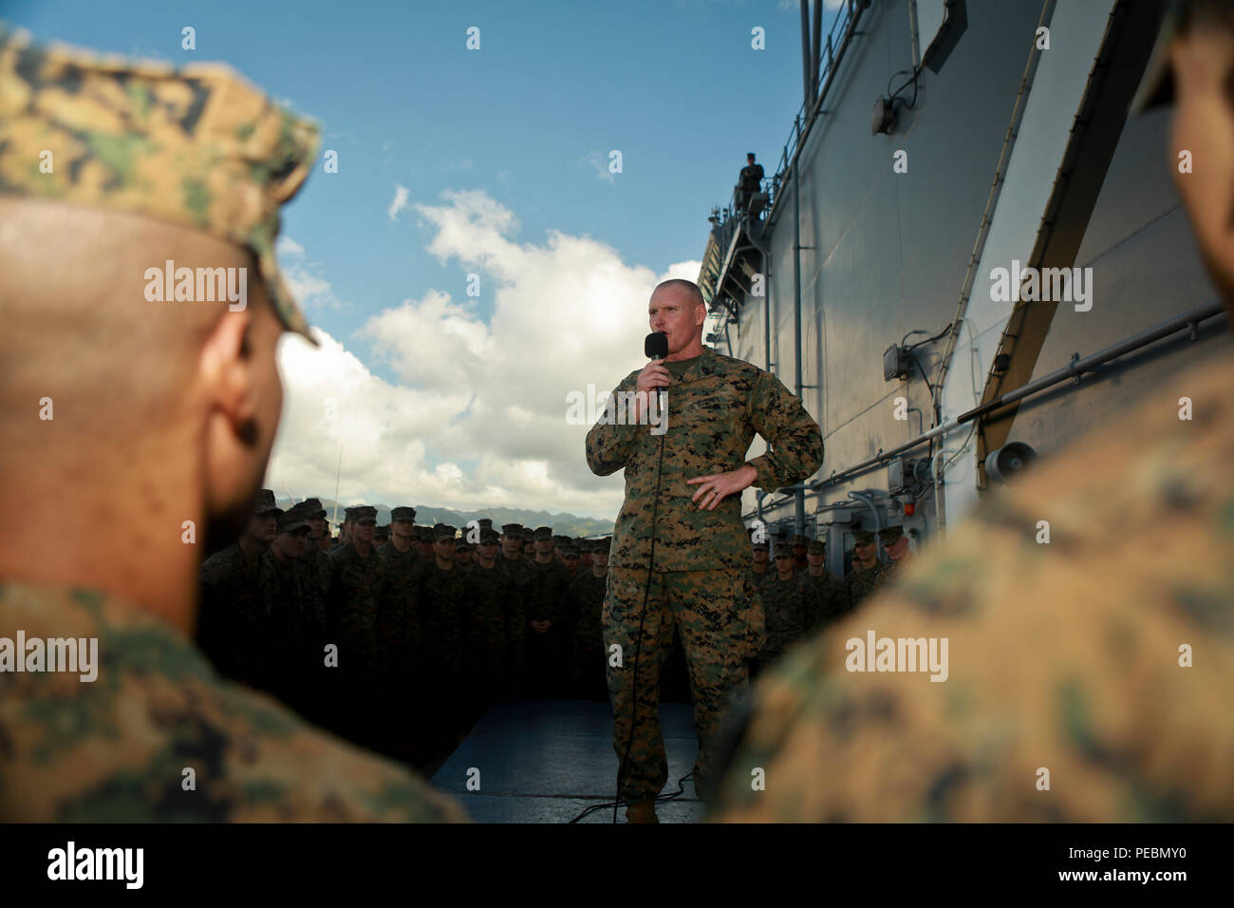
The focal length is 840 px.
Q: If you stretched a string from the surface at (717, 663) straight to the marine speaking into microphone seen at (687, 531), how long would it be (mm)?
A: 433
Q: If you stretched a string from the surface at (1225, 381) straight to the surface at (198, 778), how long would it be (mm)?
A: 1099
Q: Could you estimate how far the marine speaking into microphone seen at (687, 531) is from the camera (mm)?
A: 2789
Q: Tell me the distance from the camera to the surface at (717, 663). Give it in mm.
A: 2712
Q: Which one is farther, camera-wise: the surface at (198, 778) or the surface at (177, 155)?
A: surface at (177, 155)
